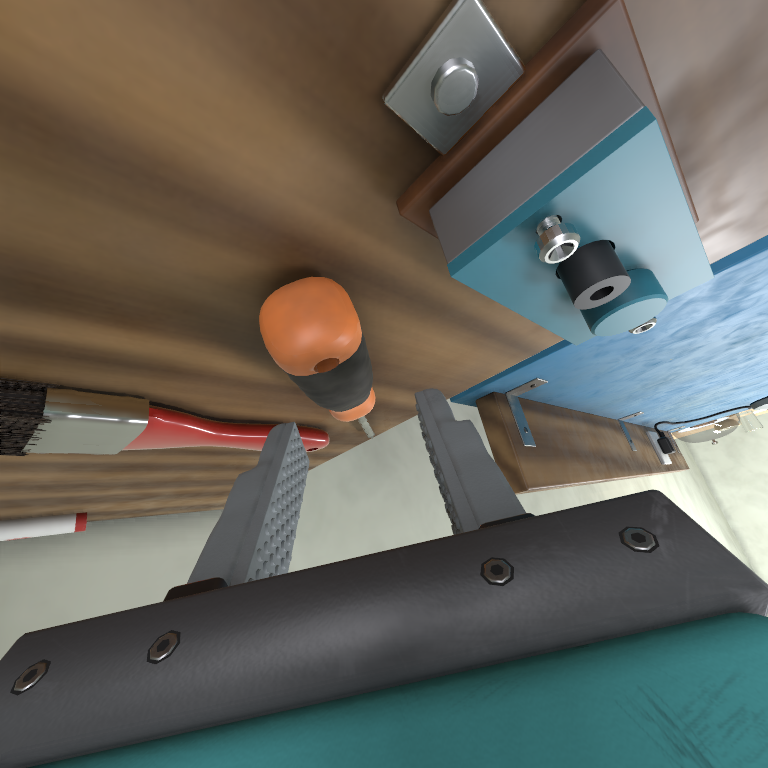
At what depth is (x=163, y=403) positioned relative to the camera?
7.60 inches

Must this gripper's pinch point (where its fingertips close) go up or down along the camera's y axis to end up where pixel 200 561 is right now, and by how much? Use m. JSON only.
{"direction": "down", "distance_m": 0.024}

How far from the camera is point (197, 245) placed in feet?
0.358

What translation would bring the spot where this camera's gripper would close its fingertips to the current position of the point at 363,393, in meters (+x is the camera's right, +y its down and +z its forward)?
(0.000, -0.013, 0.015)

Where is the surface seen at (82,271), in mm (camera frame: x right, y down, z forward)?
(-87, -32, 109)

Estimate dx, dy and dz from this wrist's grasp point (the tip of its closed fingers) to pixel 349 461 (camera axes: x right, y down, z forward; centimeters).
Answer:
(-5.3, 12.3, 53.3)

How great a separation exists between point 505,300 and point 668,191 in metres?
0.044

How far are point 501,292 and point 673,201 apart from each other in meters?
0.043

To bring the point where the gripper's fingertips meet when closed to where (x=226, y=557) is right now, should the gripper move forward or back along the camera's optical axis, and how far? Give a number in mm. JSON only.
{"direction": "back", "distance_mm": 64}

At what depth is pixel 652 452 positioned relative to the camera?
89.4 cm

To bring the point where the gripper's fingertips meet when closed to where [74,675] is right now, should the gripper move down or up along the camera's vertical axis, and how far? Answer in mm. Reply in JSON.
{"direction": "down", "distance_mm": 25}

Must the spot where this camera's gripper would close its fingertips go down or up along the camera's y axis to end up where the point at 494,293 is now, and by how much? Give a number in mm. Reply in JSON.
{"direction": "up", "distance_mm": 44}

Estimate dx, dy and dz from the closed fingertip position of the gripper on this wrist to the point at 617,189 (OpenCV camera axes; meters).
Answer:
(0.060, -0.060, -0.069)

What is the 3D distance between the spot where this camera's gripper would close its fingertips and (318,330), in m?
0.051

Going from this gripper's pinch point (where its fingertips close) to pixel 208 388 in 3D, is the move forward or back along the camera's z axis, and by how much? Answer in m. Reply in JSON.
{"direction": "forward", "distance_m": 0.037}

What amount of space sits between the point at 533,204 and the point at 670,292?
8.3 cm

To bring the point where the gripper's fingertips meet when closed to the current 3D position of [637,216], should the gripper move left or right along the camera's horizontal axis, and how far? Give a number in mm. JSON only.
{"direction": "right", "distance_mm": 71}

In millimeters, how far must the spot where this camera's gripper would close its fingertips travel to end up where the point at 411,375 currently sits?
82

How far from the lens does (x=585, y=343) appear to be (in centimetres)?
38.3

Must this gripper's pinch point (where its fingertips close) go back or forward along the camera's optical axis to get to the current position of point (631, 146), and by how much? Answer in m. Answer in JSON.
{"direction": "back", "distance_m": 0.079}
